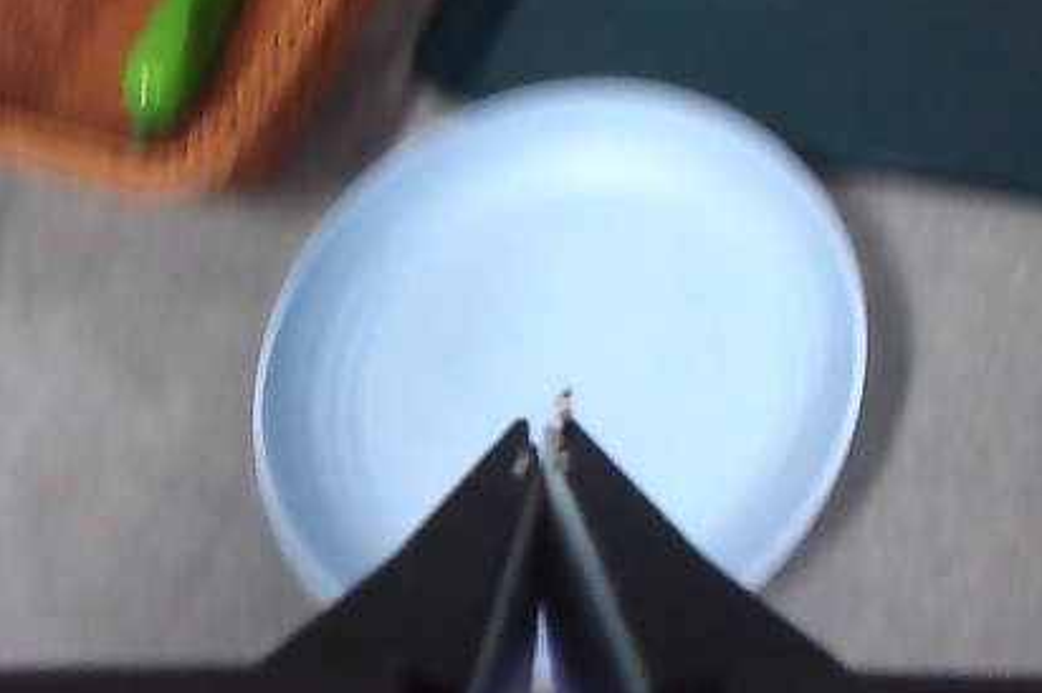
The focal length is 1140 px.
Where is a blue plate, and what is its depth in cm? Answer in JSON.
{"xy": [699, 256], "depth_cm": 38.2}
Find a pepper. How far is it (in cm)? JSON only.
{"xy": [185, 8], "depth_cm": 46.5}
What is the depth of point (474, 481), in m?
0.111
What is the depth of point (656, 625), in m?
0.085
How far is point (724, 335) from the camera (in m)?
0.365
